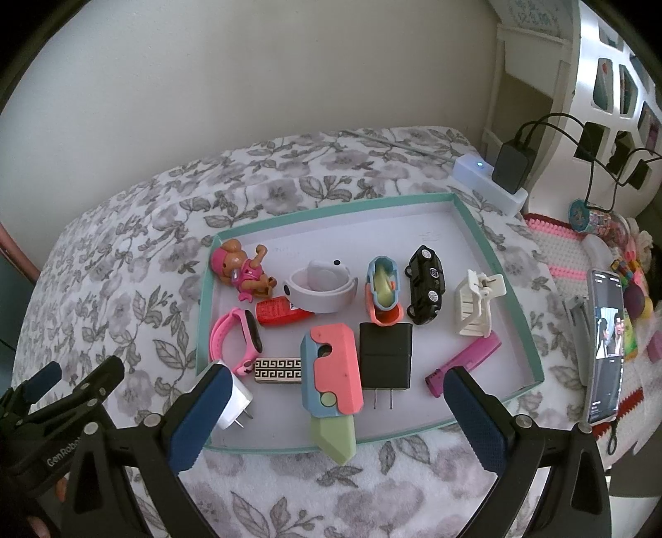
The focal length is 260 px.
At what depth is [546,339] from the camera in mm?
195

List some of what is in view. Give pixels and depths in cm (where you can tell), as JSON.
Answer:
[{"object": "pink wristband", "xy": [236, 344], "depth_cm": 23.0}, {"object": "black charger", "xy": [385, 358], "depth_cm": 18.3}, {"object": "black toy car", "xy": [426, 284], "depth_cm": 20.8}, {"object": "teal-rimmed tray", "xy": [519, 316], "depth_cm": 19.1}, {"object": "white band", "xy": [321, 286]}, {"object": "white charger", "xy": [236, 399]}]

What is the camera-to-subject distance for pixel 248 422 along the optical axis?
19.2 cm

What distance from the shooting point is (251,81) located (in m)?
0.355

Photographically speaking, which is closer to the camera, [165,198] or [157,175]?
[165,198]

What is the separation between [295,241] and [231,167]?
25.3 centimetres

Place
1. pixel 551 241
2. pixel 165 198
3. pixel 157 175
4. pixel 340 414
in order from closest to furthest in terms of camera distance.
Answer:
pixel 340 414 < pixel 551 241 < pixel 165 198 < pixel 157 175

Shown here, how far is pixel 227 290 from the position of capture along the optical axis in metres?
0.262

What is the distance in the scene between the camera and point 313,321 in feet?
0.766

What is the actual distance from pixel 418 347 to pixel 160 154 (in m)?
0.674

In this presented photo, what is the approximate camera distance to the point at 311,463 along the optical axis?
0.173m

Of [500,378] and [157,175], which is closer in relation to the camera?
[500,378]

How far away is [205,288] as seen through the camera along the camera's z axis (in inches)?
9.27

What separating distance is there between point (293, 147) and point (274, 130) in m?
0.103

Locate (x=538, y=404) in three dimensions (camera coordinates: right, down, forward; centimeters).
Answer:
(19.2, 10.7, 16.7)

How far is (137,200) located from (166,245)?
0.258m

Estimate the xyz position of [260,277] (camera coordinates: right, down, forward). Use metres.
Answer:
(-0.071, -0.014, 0.234)

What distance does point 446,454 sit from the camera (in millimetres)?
163
